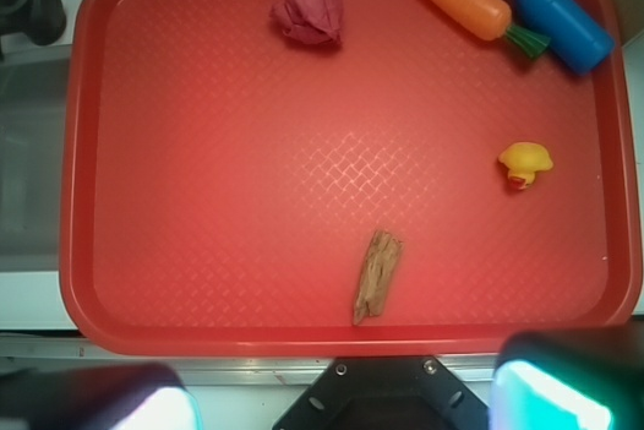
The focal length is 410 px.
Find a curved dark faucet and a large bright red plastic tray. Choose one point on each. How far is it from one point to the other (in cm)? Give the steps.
Curved dark faucet: pixel (15, 9), depth ≈ 27.4 cm
Large bright red plastic tray: pixel (222, 192), depth ≈ 29.1 cm
Offset in the image plane ≈ 21.7 cm
Depth offset = 29.1 - 27.4 = 1.7 cm
Total distance = √(offset in the image plane² + depth offset²) = √(21.7² + 1.7²) = 21.8 cm
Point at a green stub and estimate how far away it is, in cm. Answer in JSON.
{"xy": [528, 41], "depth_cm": 28.3}
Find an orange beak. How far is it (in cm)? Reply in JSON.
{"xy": [519, 181], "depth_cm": 28.5}
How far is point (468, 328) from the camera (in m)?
0.28
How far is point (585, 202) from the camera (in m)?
0.29
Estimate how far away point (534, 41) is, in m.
0.28
